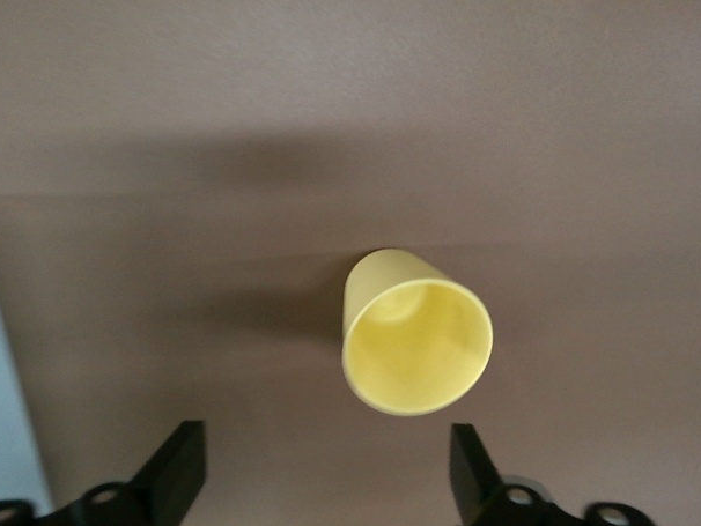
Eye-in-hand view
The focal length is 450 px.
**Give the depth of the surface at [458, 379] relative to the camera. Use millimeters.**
about 234 mm

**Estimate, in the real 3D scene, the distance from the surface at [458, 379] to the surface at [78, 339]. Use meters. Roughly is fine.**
about 0.23 m

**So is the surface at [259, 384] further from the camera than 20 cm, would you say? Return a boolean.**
true

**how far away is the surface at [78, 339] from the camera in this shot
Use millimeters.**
about 281 mm

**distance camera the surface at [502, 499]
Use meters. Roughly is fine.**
about 0.10 m

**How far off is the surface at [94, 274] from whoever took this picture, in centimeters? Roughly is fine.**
about 27 cm

